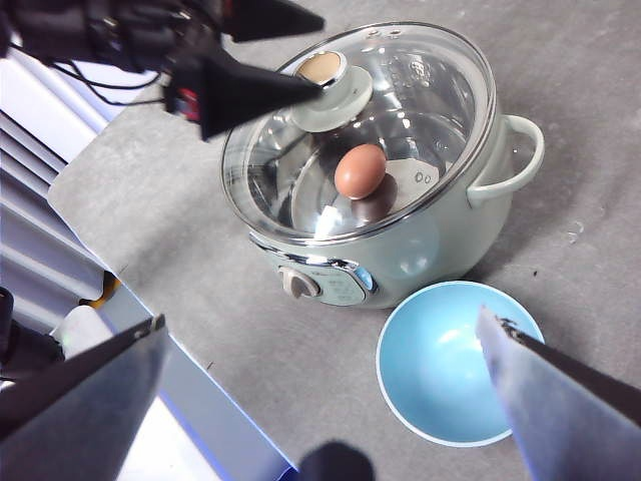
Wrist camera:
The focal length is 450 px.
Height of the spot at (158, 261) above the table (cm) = 0
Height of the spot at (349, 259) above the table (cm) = 11
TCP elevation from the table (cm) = 27
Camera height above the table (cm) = 39
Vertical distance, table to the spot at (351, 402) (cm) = 0
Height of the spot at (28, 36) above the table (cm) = 30
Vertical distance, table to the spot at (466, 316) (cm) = 2
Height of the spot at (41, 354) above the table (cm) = 2
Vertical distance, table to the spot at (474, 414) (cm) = 2
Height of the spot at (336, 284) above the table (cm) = 9
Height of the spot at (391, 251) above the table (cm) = 11
